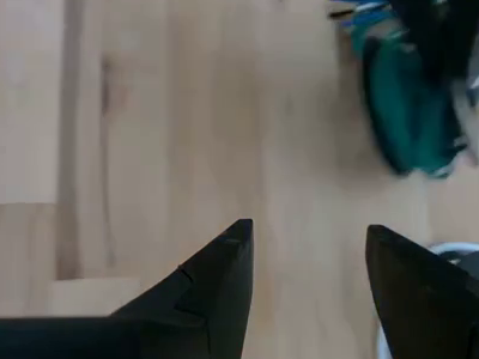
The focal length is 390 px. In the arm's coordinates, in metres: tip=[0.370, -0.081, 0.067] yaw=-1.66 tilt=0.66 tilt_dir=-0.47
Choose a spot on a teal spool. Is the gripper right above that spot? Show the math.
Teal spool: pixel (406, 110)
Spot straight below the gripper: (256, 249)
Error right in the image ≈ 0.046 m
Error up in the image ≈ 0.051 m
Image right, in the arm's axes = (cos(yaw), sin(yaw)) = (cos(-1.66), sin(-1.66)) = (-0.089, -0.996)
Image up, in the arm's axes = (-sin(yaw), cos(yaw)) = (0.996, -0.089)
Move = error right × image right + error up × image up = 0.046 × (-0.089, -0.996) + 0.051 × (0.996, -0.089) = (0.047, -0.050) m
Target = tip + move = (0.370, -0.081) + (0.047, -0.050) = (0.417, -0.131) m
Length of the move = √(0.047² + (-0.050)²) = 0.069 m
Lined up (within 0.02 m)? 0.069 ≥ 0.02, so no
